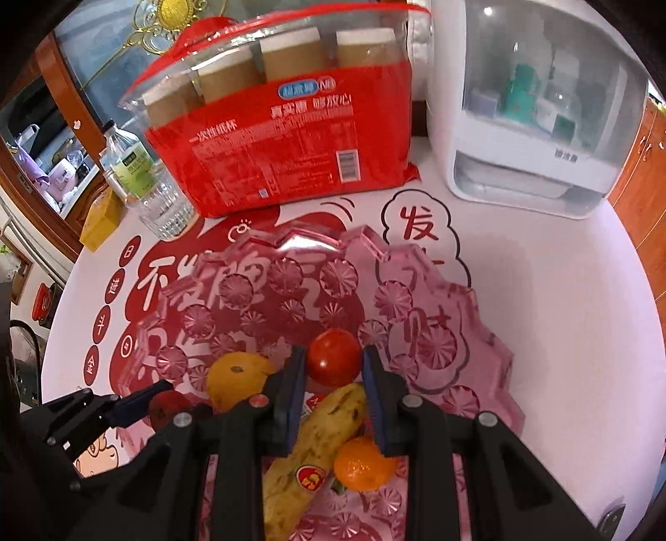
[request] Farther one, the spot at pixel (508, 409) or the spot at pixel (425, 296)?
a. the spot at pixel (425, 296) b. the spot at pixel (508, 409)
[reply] a.
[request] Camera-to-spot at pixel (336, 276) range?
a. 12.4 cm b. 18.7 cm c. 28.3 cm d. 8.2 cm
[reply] b.
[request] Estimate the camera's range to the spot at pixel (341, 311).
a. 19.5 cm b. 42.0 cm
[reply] a.
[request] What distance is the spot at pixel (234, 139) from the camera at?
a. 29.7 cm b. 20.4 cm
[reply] b.
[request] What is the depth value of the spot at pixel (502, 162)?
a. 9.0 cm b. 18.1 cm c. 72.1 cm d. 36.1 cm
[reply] b.
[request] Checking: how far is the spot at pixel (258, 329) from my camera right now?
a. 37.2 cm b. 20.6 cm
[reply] b.
